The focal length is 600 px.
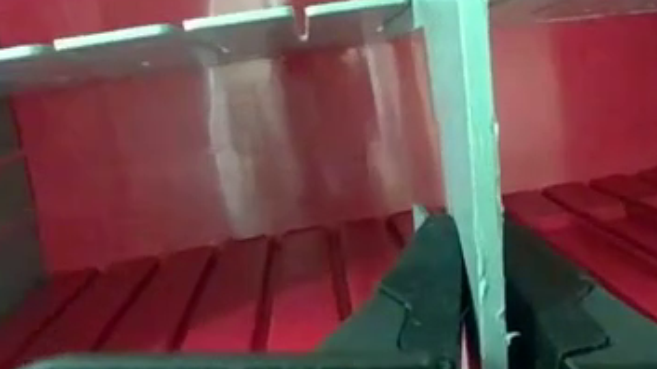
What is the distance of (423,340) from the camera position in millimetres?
62

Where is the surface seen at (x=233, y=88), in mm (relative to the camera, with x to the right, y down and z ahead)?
(-50, -53, 335)

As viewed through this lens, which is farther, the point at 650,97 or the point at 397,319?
the point at 650,97

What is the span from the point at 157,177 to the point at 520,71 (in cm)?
21.4

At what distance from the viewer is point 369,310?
0.069 metres

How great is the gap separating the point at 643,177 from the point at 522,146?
77 mm

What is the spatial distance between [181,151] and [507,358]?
288 mm

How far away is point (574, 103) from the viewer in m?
0.347

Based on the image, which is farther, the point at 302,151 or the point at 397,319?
the point at 302,151

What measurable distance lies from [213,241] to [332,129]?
0.295ft

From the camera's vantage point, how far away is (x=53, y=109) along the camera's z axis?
1.099ft

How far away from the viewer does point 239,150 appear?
34.1 centimetres

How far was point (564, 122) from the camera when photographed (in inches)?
13.76

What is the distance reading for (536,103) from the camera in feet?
1.141

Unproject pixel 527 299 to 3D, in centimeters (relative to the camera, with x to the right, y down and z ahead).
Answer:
(2.3, 1.4, 7.0)

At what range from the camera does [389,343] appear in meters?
0.062

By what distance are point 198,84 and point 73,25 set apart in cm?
6.8

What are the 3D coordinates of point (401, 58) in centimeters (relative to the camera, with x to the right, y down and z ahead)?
(4.0, -6.9, 32.5)

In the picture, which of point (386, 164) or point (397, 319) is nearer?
point (397, 319)

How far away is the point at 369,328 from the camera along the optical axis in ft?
0.214

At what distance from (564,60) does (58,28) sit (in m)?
0.279
